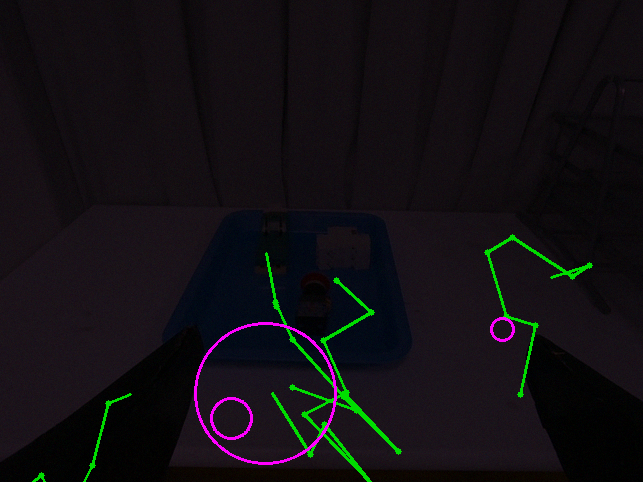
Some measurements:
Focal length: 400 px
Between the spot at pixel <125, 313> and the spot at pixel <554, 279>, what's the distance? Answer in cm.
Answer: 58.5 centimetres
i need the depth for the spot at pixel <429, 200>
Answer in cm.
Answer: 72.7 centimetres
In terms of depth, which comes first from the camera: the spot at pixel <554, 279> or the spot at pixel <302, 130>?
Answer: the spot at pixel <554, 279>
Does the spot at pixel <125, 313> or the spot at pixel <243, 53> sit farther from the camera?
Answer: the spot at pixel <243, 53>
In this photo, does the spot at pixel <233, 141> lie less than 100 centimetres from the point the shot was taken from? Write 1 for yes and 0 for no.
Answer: 1
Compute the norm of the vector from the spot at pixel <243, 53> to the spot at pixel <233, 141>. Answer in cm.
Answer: 13.7 centimetres
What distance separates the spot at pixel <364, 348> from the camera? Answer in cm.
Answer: 45.3 centimetres
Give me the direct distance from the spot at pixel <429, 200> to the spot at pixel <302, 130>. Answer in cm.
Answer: 26.0 centimetres
